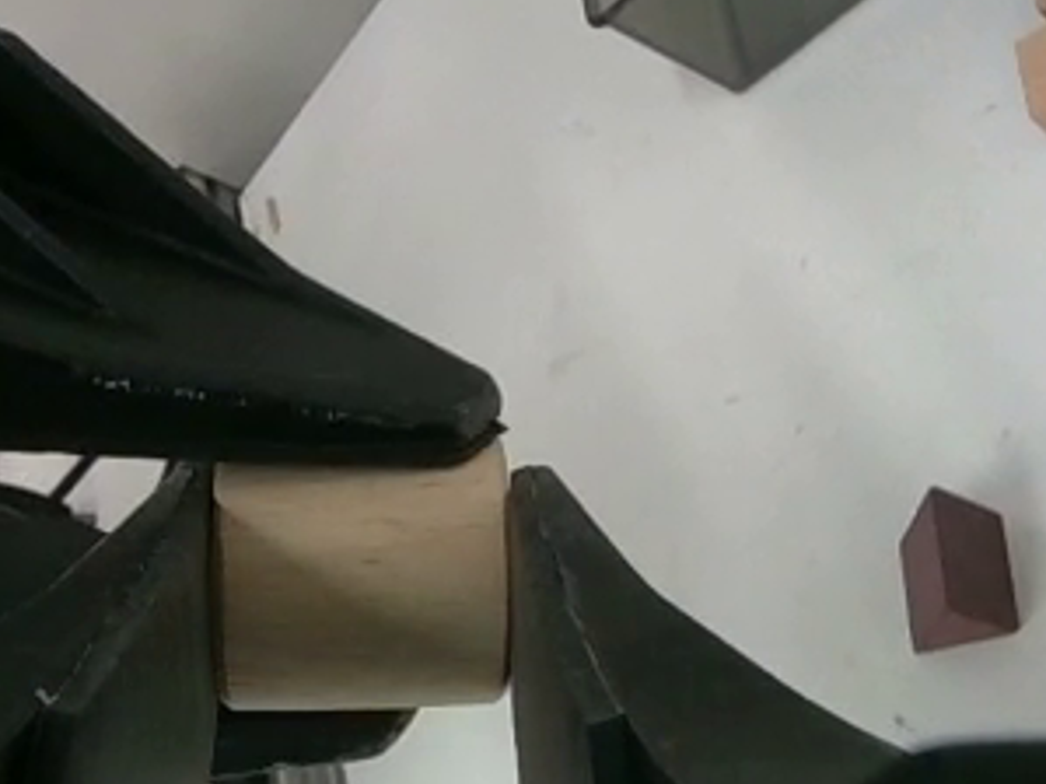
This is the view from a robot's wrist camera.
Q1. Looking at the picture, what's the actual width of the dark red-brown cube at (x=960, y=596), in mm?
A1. 24 mm

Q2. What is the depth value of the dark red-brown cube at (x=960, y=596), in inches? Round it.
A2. 12 in

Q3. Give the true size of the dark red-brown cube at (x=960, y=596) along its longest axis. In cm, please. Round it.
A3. 3 cm

